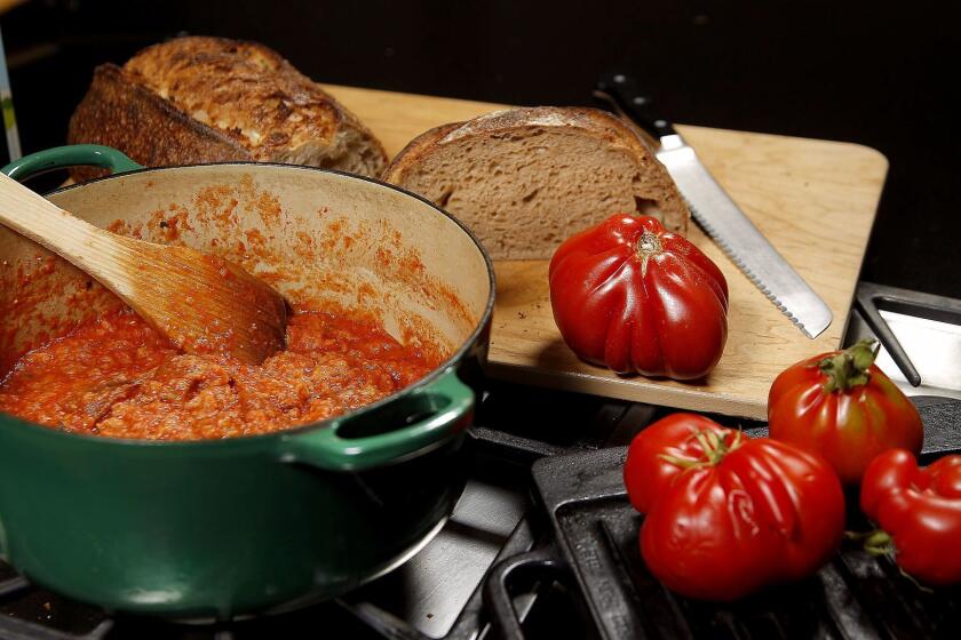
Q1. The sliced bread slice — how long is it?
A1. About 18.5 cm.

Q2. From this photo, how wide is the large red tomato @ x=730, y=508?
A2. 10.2 cm

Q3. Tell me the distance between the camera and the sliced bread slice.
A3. The depth is 104.9 cm.

